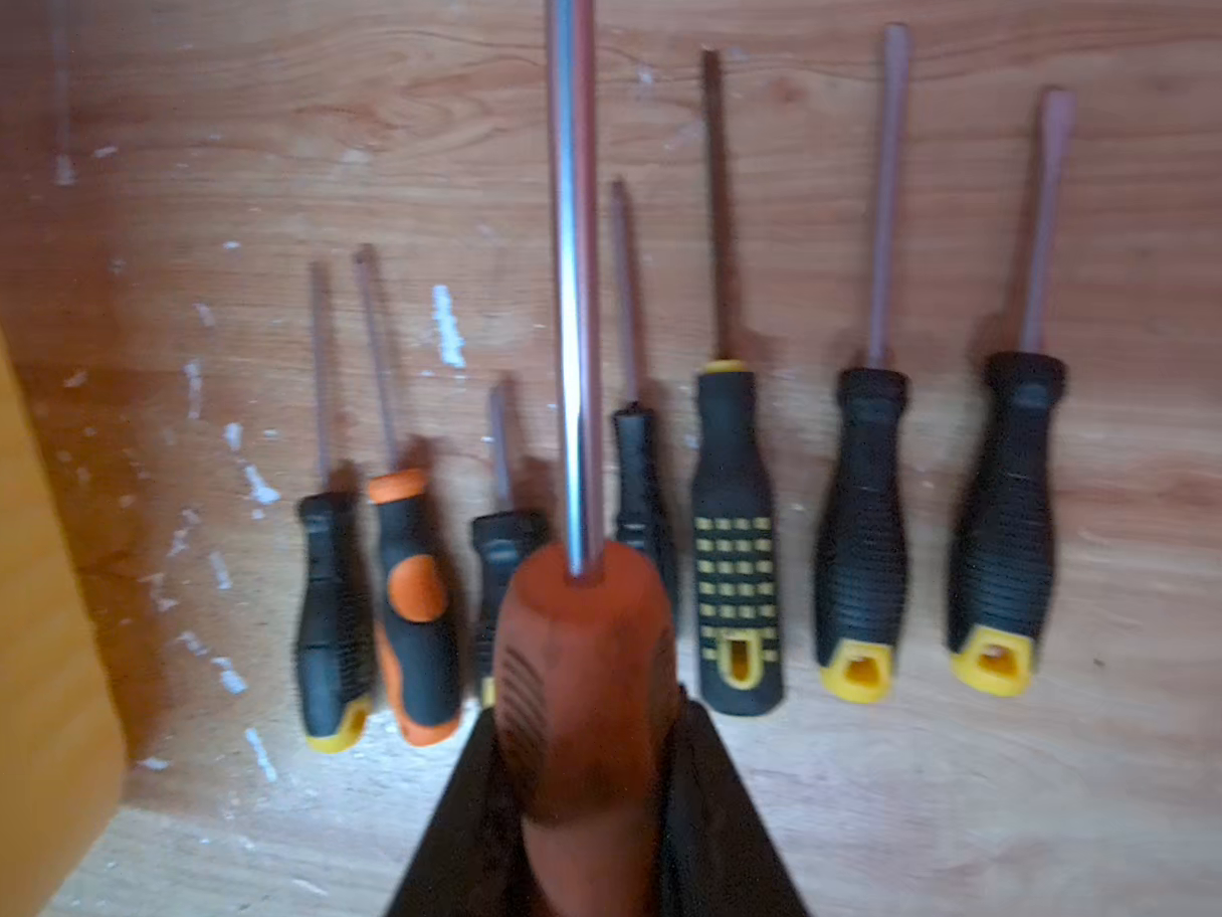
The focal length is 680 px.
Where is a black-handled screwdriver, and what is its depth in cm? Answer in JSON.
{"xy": [735, 562], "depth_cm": 18.9}
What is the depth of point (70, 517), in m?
0.262
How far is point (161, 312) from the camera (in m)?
0.258
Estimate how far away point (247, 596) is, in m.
0.247
